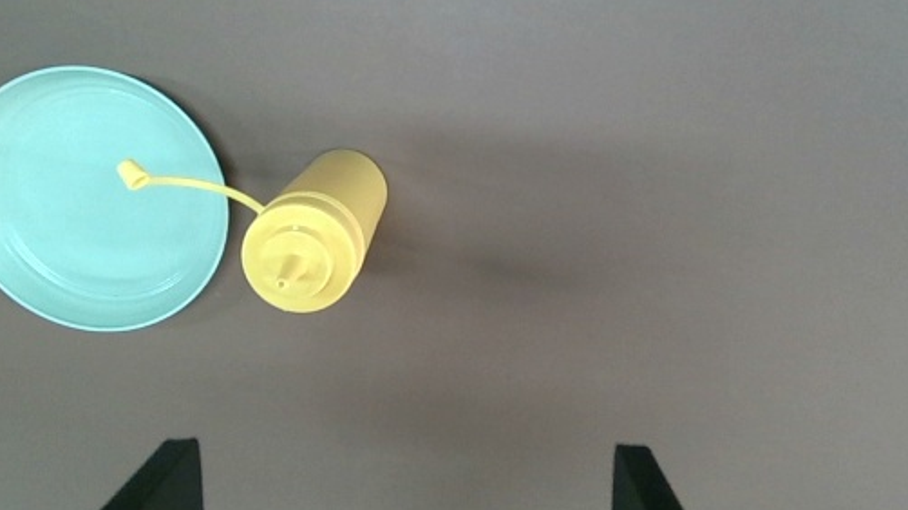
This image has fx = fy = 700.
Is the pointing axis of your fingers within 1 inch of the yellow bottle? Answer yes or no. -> no
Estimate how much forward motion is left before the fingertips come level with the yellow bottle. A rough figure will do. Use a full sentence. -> The axial distance from the jaws to the yellow bottle is 8 inches.
